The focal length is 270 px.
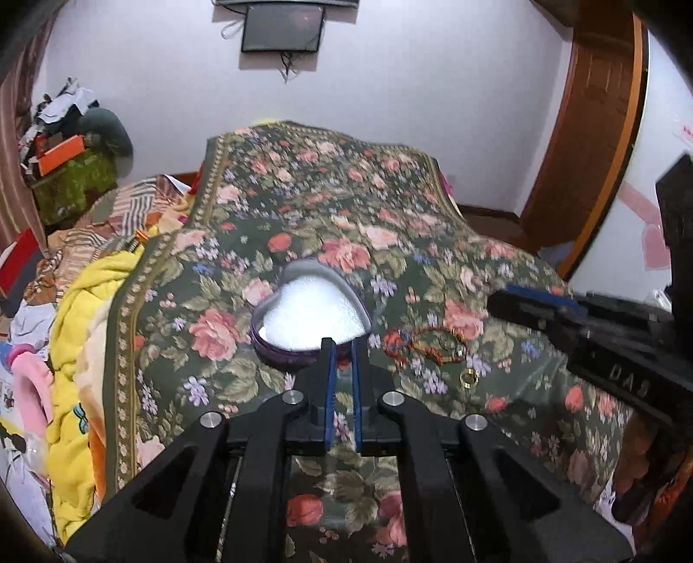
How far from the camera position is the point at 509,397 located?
20.4 centimetres

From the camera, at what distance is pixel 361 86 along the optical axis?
1.204m

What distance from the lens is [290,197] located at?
57.7 cm

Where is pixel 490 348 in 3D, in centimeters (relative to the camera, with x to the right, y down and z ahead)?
(15.5, 7.5, 25.3)

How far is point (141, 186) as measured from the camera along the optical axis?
731 mm

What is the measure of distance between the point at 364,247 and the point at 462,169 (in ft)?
5.867

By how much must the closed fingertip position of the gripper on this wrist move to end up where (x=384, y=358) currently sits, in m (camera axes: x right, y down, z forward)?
(0.034, 0.039, 0.108)

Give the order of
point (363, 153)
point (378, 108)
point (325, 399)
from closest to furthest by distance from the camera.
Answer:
point (325, 399)
point (363, 153)
point (378, 108)

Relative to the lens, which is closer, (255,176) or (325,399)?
(325,399)

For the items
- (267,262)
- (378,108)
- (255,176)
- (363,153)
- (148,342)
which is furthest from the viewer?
(378,108)

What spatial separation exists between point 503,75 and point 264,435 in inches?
84.54

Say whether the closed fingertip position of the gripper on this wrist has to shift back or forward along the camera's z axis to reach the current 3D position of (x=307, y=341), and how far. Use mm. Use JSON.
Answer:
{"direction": "forward", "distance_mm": 82}

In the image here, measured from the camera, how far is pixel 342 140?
761mm

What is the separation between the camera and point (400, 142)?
1498 mm

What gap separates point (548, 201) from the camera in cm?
163.1

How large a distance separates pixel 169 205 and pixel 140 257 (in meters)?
0.626

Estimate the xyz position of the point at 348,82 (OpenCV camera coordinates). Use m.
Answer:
(0.000, -1.083, 1.177)

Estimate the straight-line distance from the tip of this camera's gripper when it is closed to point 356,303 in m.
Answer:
0.109

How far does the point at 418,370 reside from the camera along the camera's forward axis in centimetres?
23.1

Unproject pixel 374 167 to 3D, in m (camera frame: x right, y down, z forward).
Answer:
(0.077, -0.322, 0.723)

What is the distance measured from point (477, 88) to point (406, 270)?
1.769 meters

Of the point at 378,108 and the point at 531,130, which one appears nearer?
the point at 378,108

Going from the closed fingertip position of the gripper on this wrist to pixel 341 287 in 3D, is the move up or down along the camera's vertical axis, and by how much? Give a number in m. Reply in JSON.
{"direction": "up", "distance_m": 0.027}

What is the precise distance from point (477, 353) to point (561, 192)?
2.071 meters

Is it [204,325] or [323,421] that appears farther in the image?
[204,325]

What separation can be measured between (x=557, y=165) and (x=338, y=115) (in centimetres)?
170.8

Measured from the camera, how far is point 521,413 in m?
0.188
